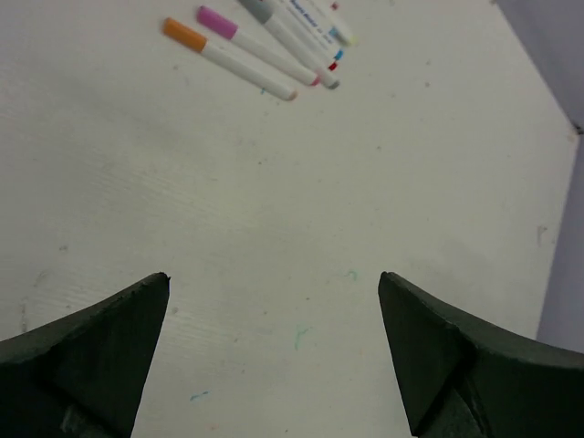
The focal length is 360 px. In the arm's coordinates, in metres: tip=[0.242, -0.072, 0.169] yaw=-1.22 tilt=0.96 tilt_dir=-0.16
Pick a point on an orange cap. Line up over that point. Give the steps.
Orange cap: pixel (173, 29)
Going straight down, the gripper lands at: (166, 245)
Error right in the image ≈ 0.003 m
Error up in the image ≈ 0.162 m
Image right, in the arm's axes = (cos(yaw), sin(yaw)) = (cos(-1.22), sin(-1.22)) = (0.344, -0.939)
Image up, in the arm's axes = (-sin(yaw), cos(yaw)) = (0.939, 0.344)
Move = error right * image right + error up * image up = 0.003 * (0.344, -0.939) + 0.162 * (0.939, 0.344) = (0.153, 0.053) m
Target = tip + move = (0.242, -0.072) + (0.153, 0.053) = (0.395, -0.019) m
Distance to move = sqrt(0.153^2 + 0.053^2) = 0.162 m
Lined up before moving (within 0.02 m)? 0.162 >= 0.02, so no
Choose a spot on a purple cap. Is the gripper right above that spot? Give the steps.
Purple cap: pixel (207, 17)
Going straight down, the gripper lands at: (166, 245)
Error right in the image ≈ 0.029 m
Error up in the image ≈ 0.179 m
Image right, in the arm's axes = (cos(yaw), sin(yaw)) = (cos(-1.22), sin(-1.22)) = (0.344, -0.939)
Image up, in the arm's axes = (-sin(yaw), cos(yaw)) = (0.939, 0.344)
Move = error right * image right + error up * image up = 0.029 * (0.344, -0.939) + 0.179 * (0.939, 0.344) = (0.178, 0.034) m
Target = tip + move = (0.242, -0.072) + (0.178, 0.034) = (0.420, -0.038) m
Distance to move = sqrt(0.178^2 + 0.034^2) = 0.181 m
Lined up (within 0.02 m)? 0.181 >= 0.02, so no
